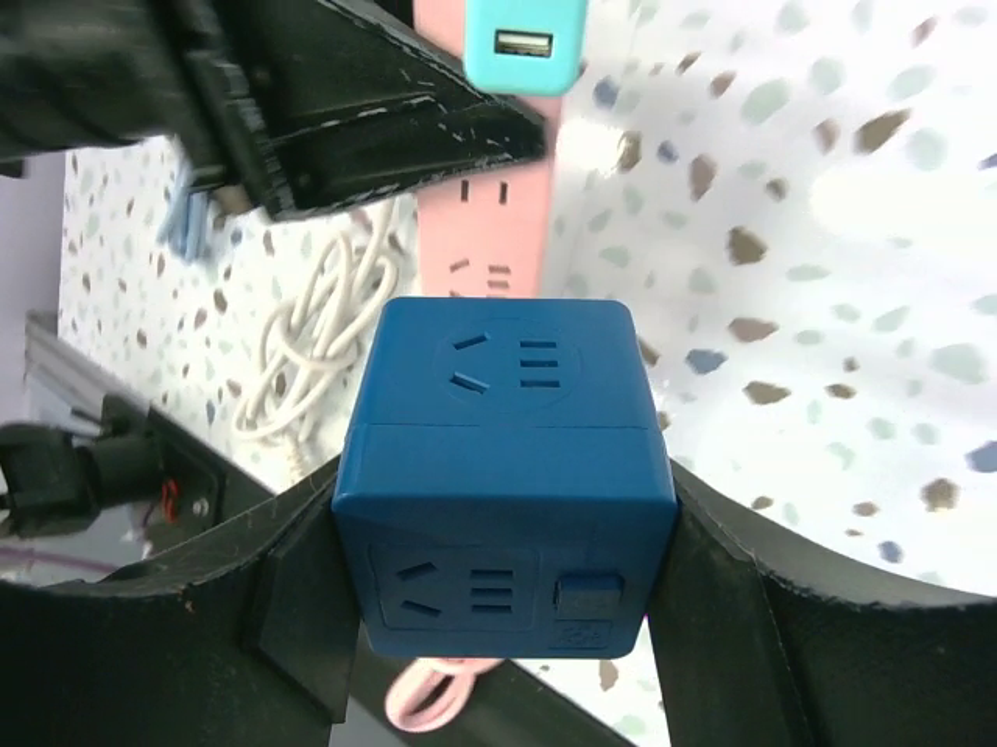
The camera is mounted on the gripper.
Measure the width of the blue cube socket at (507, 509) from the image. Report lengths in metres. Format: JSON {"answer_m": 0.055}
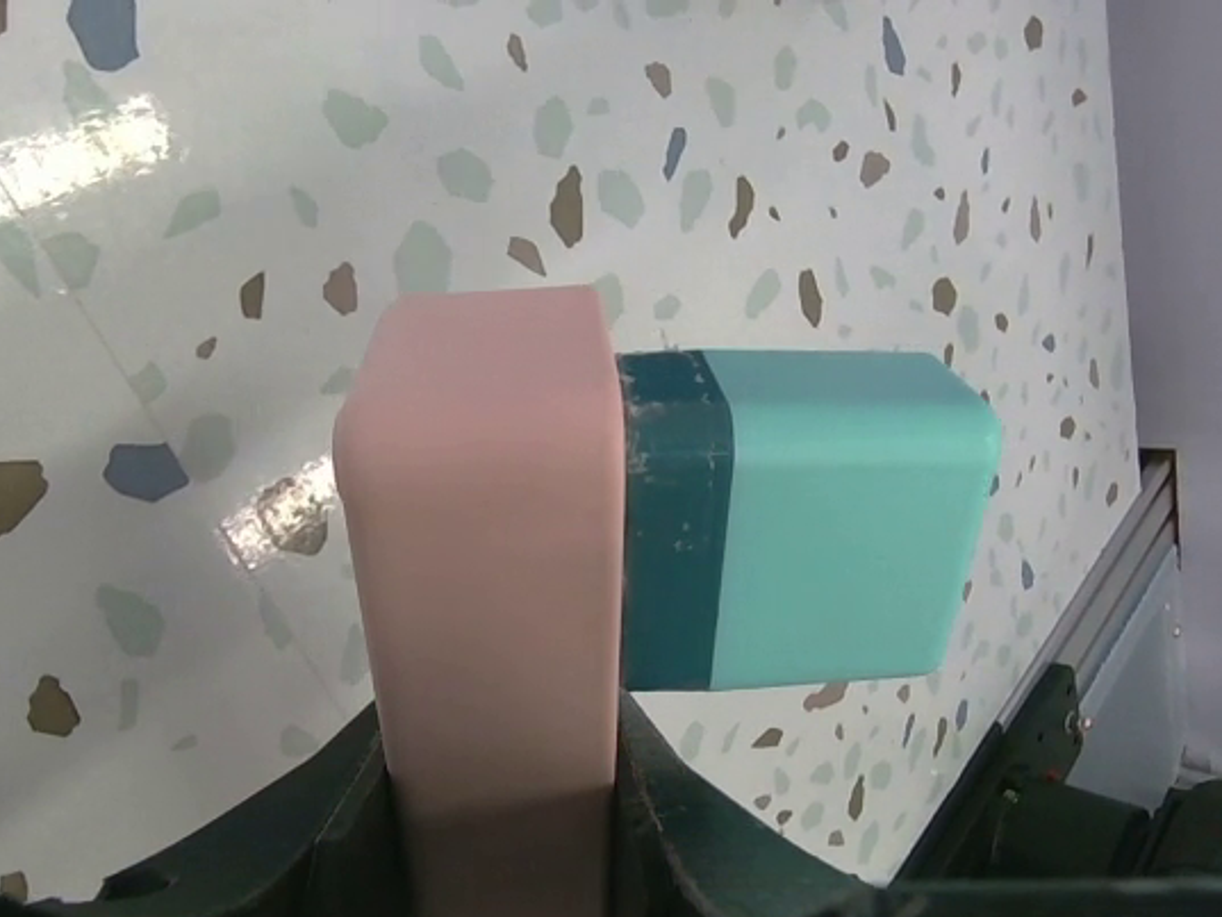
Measure the width of the teal block at (868, 453) from the image. Report lengths in metres. Format: JSON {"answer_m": 0.030}
